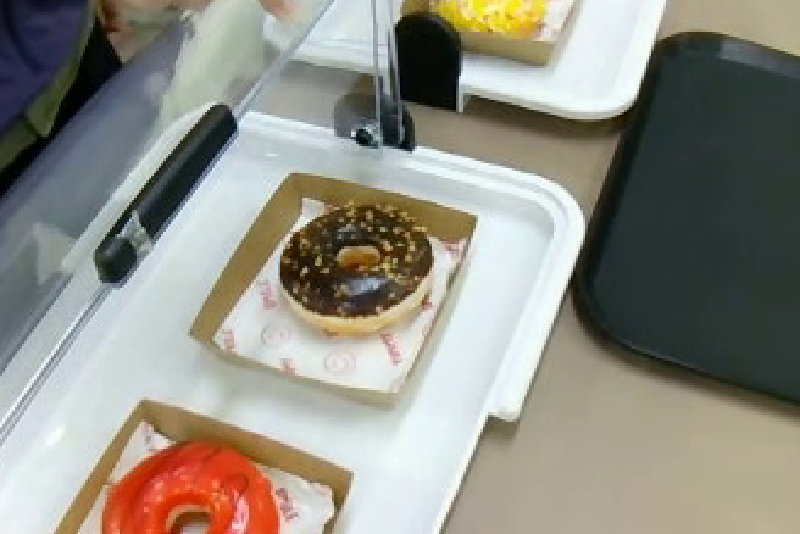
Let me know the depth of the black tray at (774,247). [m] Reply in plain English. From the lens, the black tray at (774,247) is about 0.554 metres away.
In this image, is the chocolate donut at (354,271) narrower than 0.2 metres? Yes.
